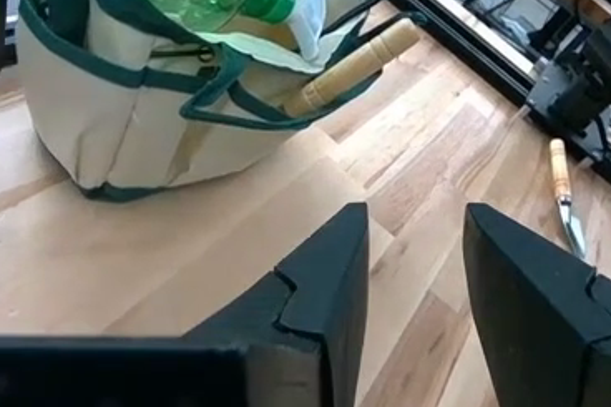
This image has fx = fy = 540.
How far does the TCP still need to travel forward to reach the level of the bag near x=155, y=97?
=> About 16.0 centimetres.
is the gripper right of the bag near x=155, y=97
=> Yep.
